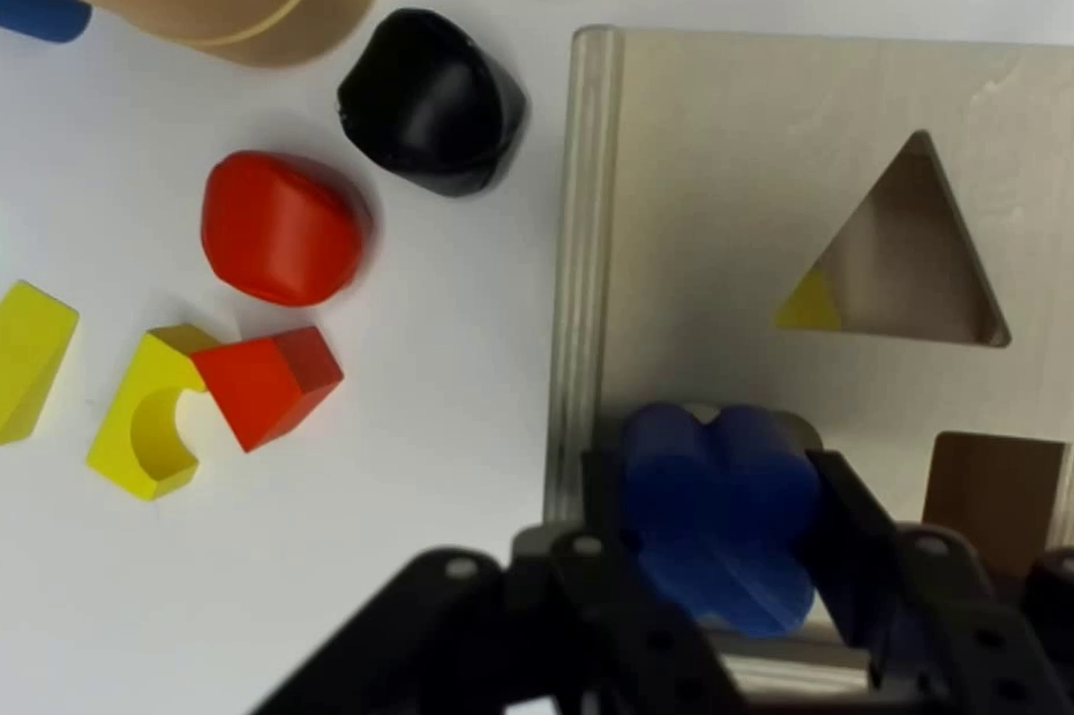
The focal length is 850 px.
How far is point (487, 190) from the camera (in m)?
0.316
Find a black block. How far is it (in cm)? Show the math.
Location: (430, 104)
Endpoints: (360, 58), (511, 156)
Span in the image = √((511 - 360)² + (156 - 58)²) = 180 px
Real span ≈ 5.6 cm
Depth = focal length · real span / span in the image = 850 · 5.6 / 180 = 26.4 cm
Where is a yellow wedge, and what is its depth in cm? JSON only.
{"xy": [5, 363], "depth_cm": 34.0}
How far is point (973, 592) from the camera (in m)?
0.112
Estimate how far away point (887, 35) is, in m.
0.288
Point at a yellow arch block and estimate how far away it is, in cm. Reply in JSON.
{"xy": [143, 422], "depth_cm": 32.7}
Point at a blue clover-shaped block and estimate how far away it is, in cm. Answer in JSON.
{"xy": [719, 548], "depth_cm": 15.3}
